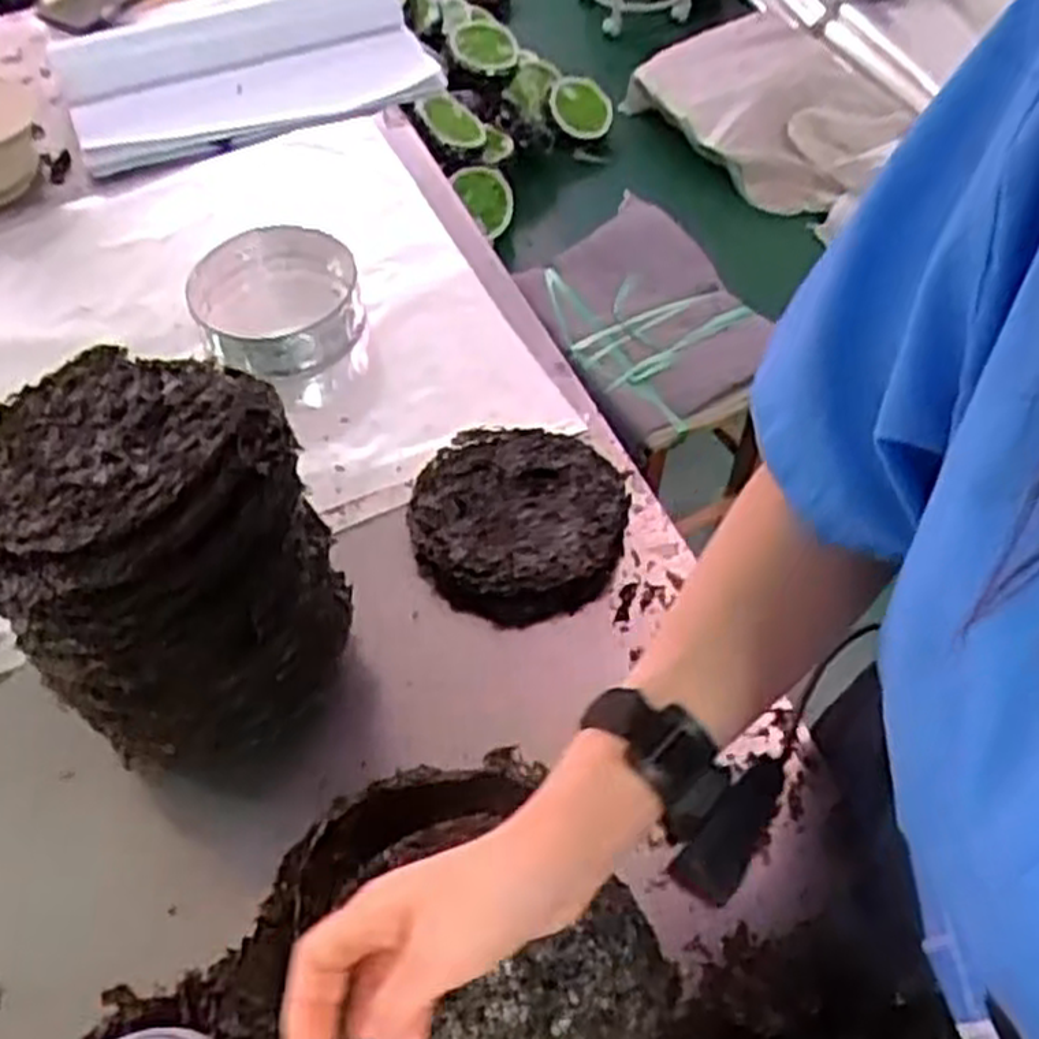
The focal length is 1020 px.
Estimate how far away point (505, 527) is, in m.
0.939
